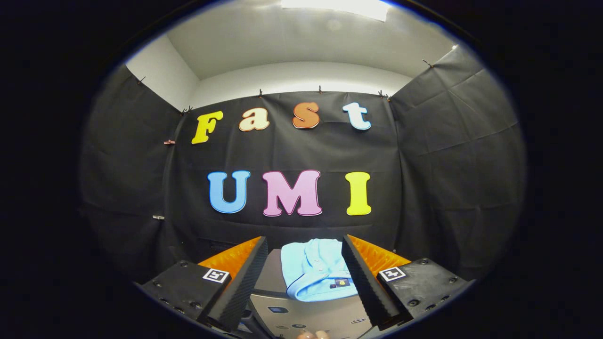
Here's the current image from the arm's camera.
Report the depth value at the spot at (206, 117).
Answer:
around 105.0 cm
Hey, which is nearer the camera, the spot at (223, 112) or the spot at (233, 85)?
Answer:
the spot at (223, 112)
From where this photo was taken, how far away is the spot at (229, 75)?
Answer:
around 154.4 cm
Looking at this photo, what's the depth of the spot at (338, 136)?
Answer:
around 99.8 cm
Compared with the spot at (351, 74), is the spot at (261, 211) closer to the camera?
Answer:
yes
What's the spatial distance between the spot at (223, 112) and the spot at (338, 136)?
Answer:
around 97.0 cm
